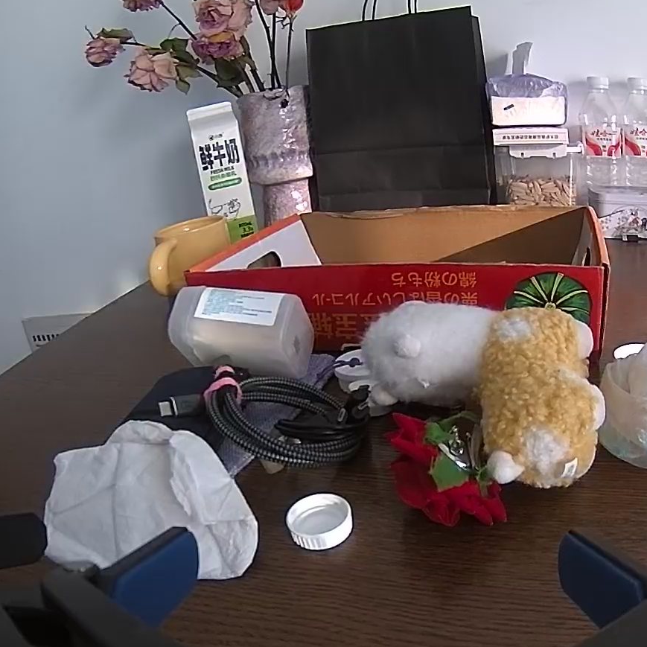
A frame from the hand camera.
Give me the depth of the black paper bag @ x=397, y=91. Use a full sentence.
The black paper bag @ x=397, y=91 sits 67.5cm from the camera.
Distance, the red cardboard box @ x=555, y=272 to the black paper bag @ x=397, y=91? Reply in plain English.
Straight-line distance, the red cardboard box @ x=555, y=272 to the black paper bag @ x=397, y=91: 49.0cm.
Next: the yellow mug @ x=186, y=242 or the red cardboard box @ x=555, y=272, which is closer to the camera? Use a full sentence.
In the comparison between the yellow mug @ x=186, y=242 and the red cardboard box @ x=555, y=272, the closer to the camera is the red cardboard box.
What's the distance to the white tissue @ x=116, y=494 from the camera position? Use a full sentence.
In camera coordinates, the white tissue @ x=116, y=494 has a depth of 24.0cm.
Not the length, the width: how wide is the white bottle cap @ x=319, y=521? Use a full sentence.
The real width of the white bottle cap @ x=319, y=521 is roughly 2.9cm.
